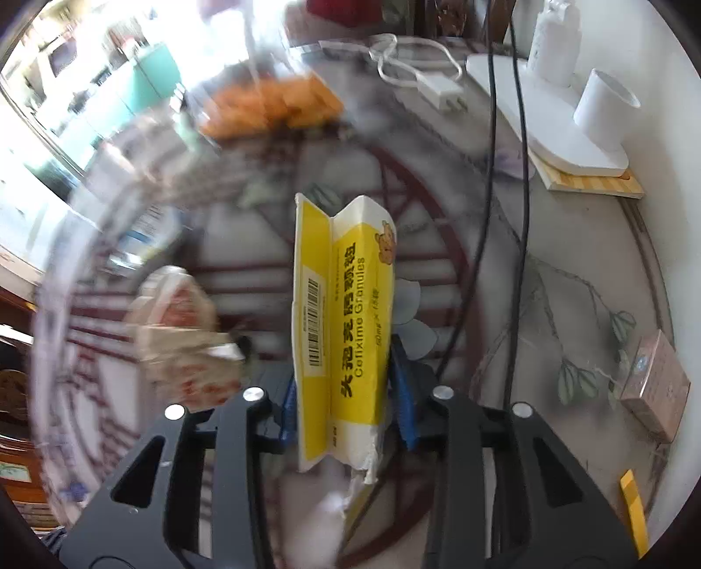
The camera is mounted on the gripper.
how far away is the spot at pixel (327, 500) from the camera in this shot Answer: 112mm
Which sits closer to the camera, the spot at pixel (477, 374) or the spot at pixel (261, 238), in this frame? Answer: the spot at pixel (477, 374)
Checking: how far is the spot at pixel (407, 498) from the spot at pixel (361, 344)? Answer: 101mm
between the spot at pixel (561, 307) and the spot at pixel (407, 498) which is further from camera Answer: the spot at pixel (561, 307)
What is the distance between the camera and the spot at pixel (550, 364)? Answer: 121mm
